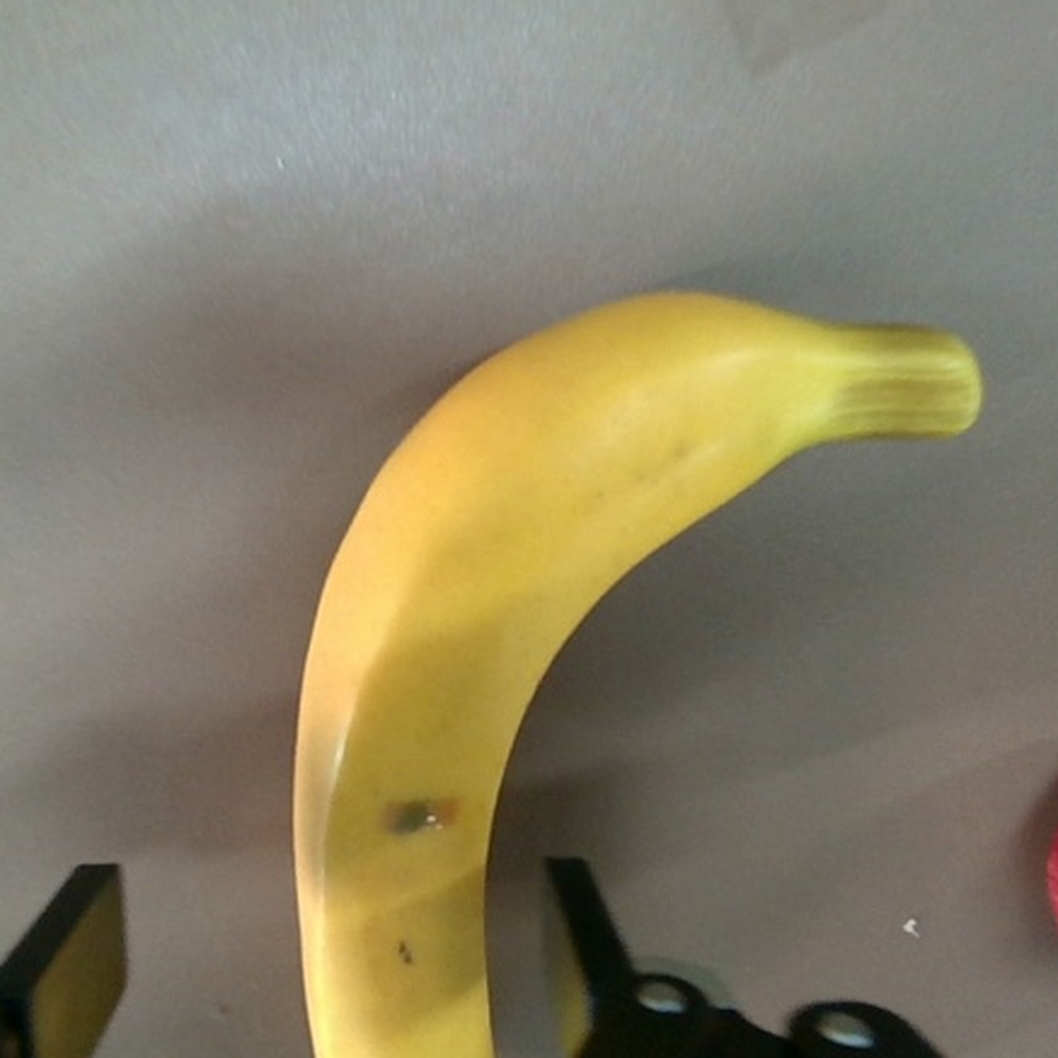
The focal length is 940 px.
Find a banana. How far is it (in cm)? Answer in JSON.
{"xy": [606, 432], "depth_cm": 13.1}
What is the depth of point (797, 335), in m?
0.134
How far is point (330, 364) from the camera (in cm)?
15.6
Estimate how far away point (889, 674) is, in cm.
17.9
